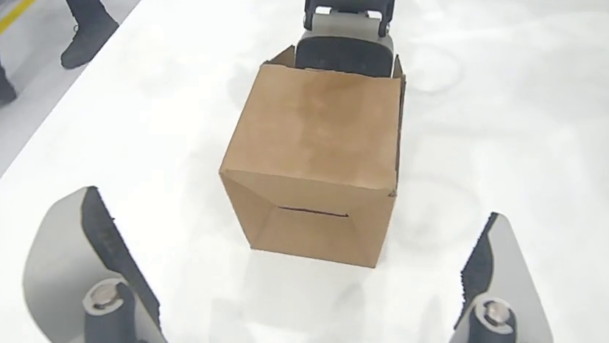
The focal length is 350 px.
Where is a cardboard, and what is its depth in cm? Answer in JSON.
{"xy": [310, 170], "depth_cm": 16.1}
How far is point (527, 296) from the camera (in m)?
0.091
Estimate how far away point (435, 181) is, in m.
0.251
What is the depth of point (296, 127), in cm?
17.6
